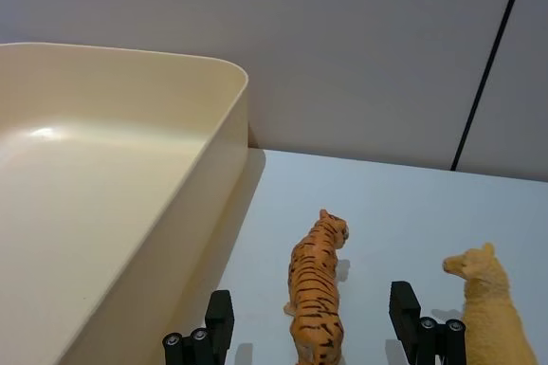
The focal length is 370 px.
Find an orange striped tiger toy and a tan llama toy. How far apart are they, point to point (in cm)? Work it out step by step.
Orange striped tiger toy: pixel (317, 294), depth ≈ 17.8 cm
Tan llama toy: pixel (498, 351), depth ≈ 15.3 cm
Gap across the image ≈ 7.6 cm
Depth gap = 17.8 − 15.3 = 2.5 cm
Total distance = √(gap across the image² + depth gap²) = √(7.6² + 2.5²) = 8.0 cm
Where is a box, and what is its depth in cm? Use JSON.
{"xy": [224, 134], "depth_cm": 23.7}
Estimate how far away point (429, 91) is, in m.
0.303
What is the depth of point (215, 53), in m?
0.310
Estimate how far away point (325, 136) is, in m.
0.345
